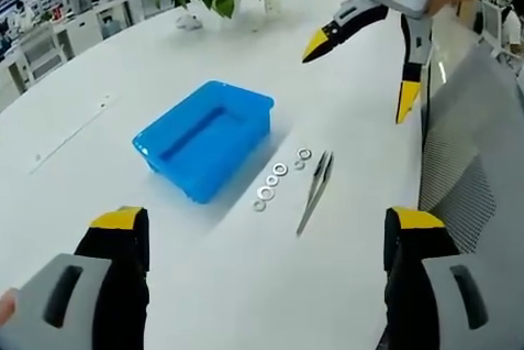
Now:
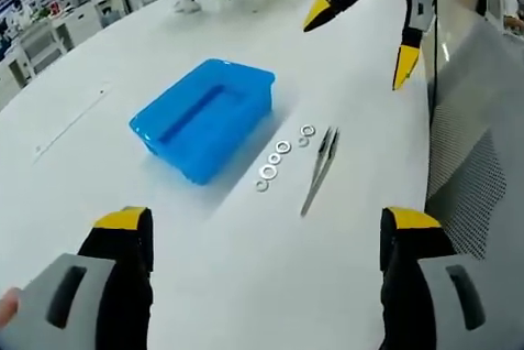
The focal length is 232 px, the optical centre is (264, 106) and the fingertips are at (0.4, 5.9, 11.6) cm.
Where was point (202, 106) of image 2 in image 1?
[203, 126]
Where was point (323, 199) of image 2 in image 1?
[318, 219]
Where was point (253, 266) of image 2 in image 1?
[250, 280]
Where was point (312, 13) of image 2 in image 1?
[311, 46]
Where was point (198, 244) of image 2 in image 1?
[197, 258]
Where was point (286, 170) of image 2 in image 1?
[282, 191]
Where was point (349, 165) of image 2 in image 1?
[344, 188]
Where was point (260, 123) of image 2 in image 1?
[259, 145]
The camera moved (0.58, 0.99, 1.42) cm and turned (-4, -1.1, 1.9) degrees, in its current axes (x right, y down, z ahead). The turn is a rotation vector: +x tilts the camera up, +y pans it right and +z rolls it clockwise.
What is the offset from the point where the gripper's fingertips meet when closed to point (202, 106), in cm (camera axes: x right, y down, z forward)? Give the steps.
Match in image 1: (203, 126)
Lens distortion: small
Corrected for the turn = (203, 126) rotated by (4, 1.1, -1.9) degrees = (208, 112)
Shift in x = 208 - 202 = 6 px, too small to triangulate
Depth by eye ~ 34.8 cm
Right of the camera ~ -9.6 cm
Down from the camera ~ 0.0 cm
From the fingertips = (right, down, depth) - fingertips = (-9.6, 0.0, 34.8) - (0.4, 5.9, 11.6) = (-10.0, -5.9, 23.2) cm
Between the fingers? no
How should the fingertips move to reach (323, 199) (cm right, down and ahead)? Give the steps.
Match in image 1: (318, 219)
Lens distortion: too large to triangulate
Depth by eye ~ 22.2 cm
Right of the camera ~ 6.1 cm
Down from the camera ~ 9.7 cm
From the fingertips = (right, down, depth) - fingertips = (6.1, 9.7, 22.2) - (0.4, 5.9, 11.6) = (5.7, 3.8, 10.6) cm
Between the fingers? no
